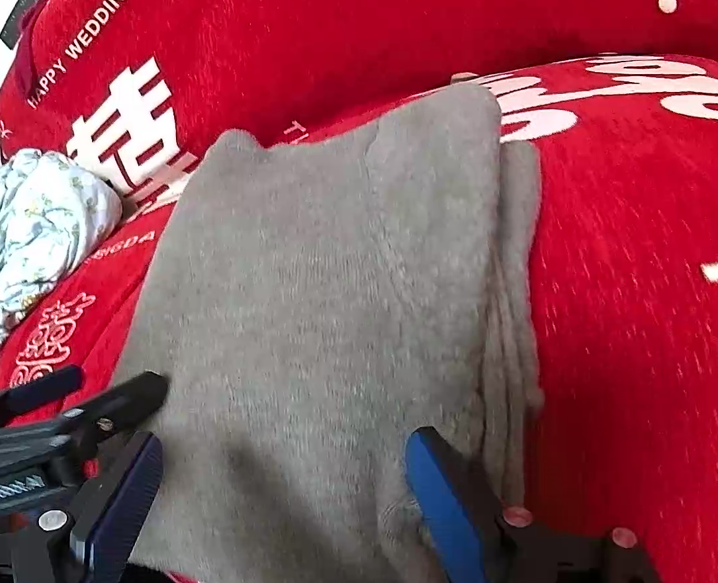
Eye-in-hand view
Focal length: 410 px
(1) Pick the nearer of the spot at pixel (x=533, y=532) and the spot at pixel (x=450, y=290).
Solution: the spot at pixel (x=533, y=532)
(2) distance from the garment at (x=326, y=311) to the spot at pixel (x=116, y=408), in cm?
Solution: about 9.4 cm
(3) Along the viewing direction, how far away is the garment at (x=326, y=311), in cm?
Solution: about 15.9 cm
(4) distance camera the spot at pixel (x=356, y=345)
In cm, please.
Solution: about 14.6 cm
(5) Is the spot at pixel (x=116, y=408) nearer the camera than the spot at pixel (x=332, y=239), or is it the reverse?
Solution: the spot at pixel (x=116, y=408)
